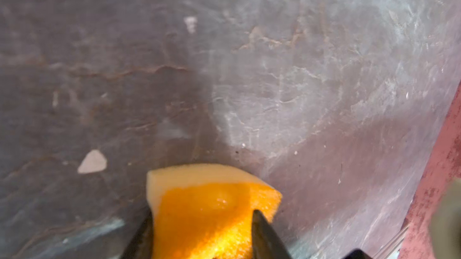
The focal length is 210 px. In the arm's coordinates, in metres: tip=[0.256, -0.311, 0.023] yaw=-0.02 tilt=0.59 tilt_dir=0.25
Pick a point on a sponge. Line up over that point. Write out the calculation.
Sponge: at (204, 199)
Spot straight below the gripper: (203, 224)
Error right in the image ≈ 0.001 m
Error up in the image ≈ 0.013 m
Image right, in the arm's axes = (cos(yaw), sin(yaw)) = (cos(-0.02), sin(-0.02)) = (1.000, -0.020)
Image up, in the arm's axes = (-sin(yaw), cos(yaw)) = (0.020, 1.000)
Move = error right * image right + error up * image up = 0.001 * (1.000, -0.020) + 0.013 * (0.020, 1.000) = (0.001, 0.013) m
New position = tip + move = (0.256, -0.311) + (0.001, 0.013) = (0.257, -0.298) m
Distance to move = sqrt(0.001^2 + 0.013^2) = 0.013 m
Already lined up (within 0.02 m)? 0.013 < 0.02, so yes
